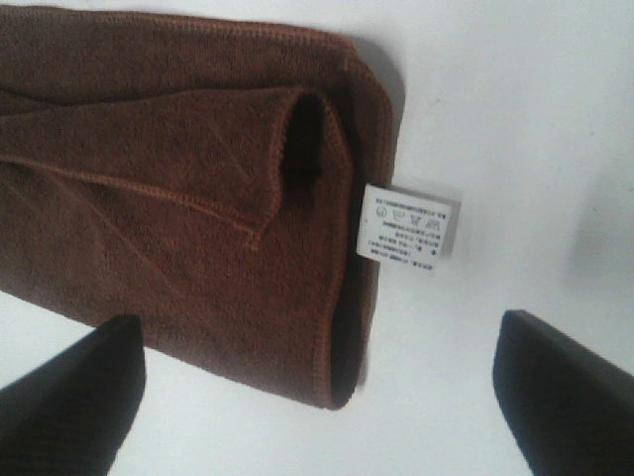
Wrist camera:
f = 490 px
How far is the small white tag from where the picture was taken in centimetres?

17.2cm

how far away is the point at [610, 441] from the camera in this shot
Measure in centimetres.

7.8cm

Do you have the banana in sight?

nope

